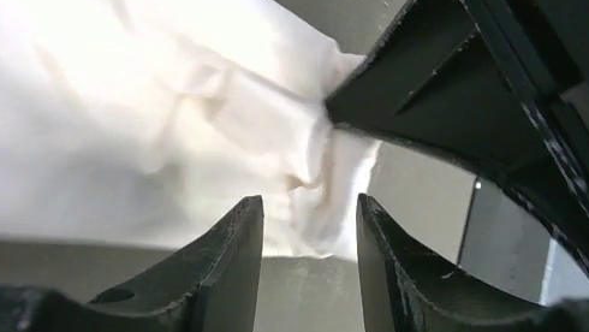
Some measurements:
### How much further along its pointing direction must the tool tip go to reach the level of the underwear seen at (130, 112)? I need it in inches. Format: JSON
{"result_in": 0.9}

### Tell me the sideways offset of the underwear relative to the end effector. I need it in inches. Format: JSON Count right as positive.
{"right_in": -2.2}

